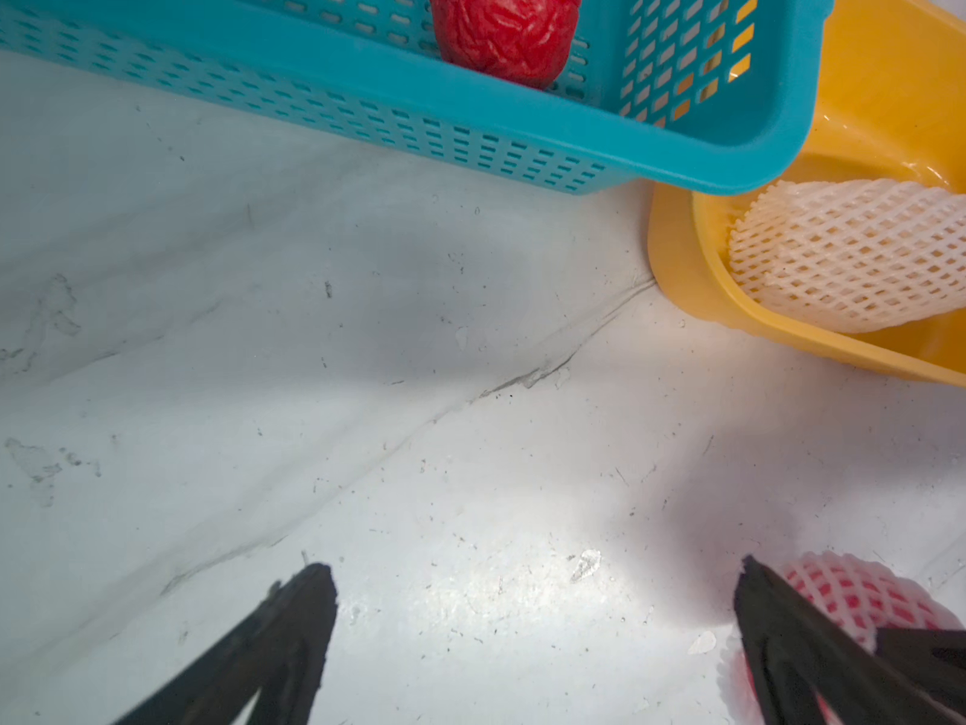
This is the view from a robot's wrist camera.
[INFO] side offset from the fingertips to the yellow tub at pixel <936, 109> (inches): right 9
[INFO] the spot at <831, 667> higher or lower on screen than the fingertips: lower
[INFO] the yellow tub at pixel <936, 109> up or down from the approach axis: up
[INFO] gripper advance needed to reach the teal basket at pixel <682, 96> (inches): 5
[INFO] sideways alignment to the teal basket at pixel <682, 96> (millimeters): right 57
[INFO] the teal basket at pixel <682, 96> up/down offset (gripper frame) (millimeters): up 102
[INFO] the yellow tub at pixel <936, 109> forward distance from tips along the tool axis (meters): 0.21
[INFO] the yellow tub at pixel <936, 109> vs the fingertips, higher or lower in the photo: higher
